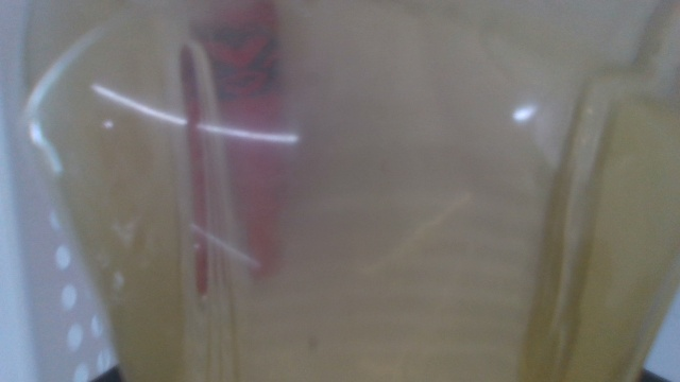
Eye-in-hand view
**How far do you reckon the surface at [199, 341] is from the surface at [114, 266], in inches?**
about 6.7 inches

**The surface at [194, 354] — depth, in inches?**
about 3.6 inches

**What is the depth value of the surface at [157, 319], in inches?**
about 5.8 inches

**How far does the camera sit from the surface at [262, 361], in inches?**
about 5.5 inches

